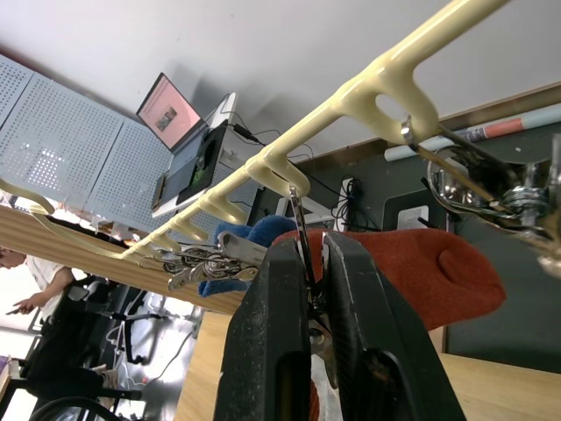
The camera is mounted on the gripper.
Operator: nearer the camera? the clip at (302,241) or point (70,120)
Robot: The clip at (302,241) is nearer.
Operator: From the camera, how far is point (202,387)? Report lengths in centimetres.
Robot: The depth is 59.9 cm.
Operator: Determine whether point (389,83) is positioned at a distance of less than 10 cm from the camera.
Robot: yes
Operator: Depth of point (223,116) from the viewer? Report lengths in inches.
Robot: I'd estimate 44.6 in.
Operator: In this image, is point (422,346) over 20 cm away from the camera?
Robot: no
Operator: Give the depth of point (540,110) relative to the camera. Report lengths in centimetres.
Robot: Approximately 94.2 cm.
